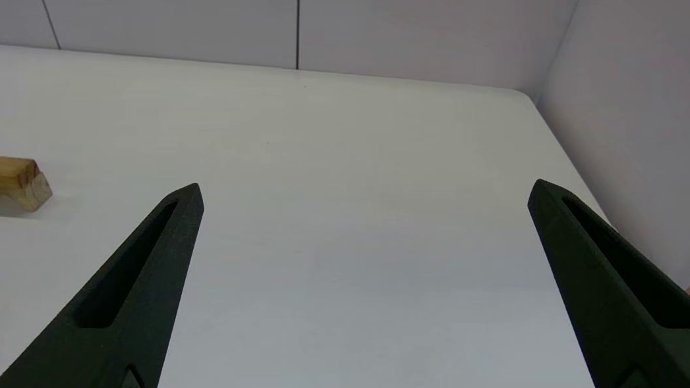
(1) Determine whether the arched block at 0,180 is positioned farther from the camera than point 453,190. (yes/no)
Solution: no
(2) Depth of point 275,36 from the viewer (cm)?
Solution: It's 63.6 centimeters away.
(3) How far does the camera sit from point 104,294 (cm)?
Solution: Looks like 7.9 centimeters.
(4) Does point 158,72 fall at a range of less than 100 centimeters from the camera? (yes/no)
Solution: yes
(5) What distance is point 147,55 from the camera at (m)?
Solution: The camera is 0.647 meters from point 147,55.
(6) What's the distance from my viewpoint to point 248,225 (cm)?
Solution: About 39.7 centimeters.
